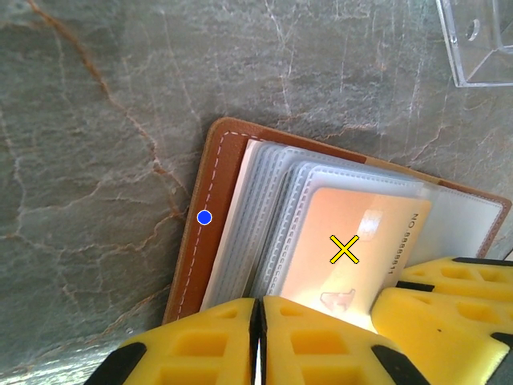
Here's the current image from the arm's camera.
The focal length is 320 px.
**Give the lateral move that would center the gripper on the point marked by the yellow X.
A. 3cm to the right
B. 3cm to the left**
A

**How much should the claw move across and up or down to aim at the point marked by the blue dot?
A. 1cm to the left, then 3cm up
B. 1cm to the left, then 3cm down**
A

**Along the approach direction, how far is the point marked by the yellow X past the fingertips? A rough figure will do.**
1cm

